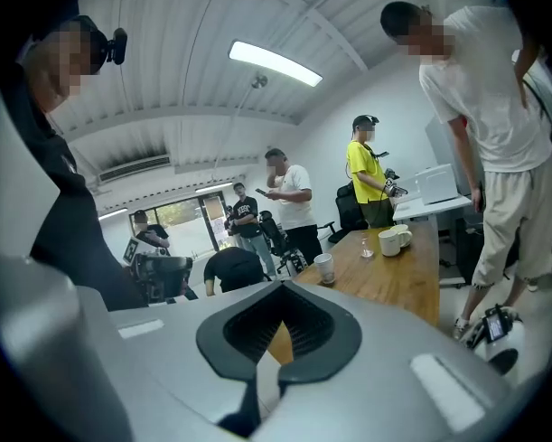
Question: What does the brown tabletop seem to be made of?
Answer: wood

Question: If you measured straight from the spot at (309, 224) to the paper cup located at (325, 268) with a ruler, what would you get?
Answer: ~0.70m

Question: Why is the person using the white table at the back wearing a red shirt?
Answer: The shirt that person is wearing is bright yellow, not red.

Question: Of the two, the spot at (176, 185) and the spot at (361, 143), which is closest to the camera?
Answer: the spot at (361, 143)

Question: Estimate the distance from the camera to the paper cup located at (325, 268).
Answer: ~0.50m

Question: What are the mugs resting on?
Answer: a table

